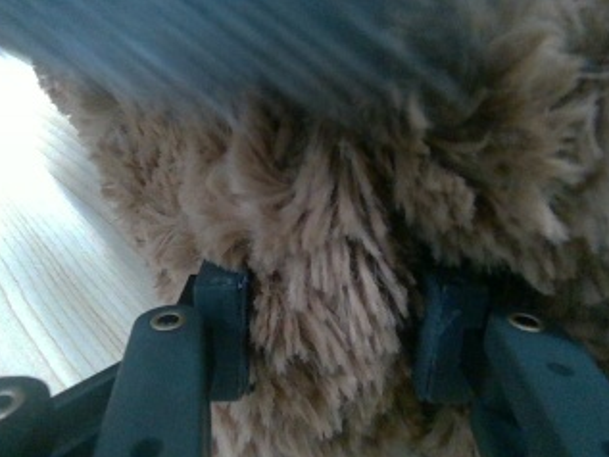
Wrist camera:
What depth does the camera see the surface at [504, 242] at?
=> 7.2 centimeters
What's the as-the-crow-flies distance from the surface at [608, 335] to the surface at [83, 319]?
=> 16.0 centimeters
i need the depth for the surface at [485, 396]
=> 7.1 centimeters
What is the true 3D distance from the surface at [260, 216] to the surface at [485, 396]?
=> 4.9 centimeters
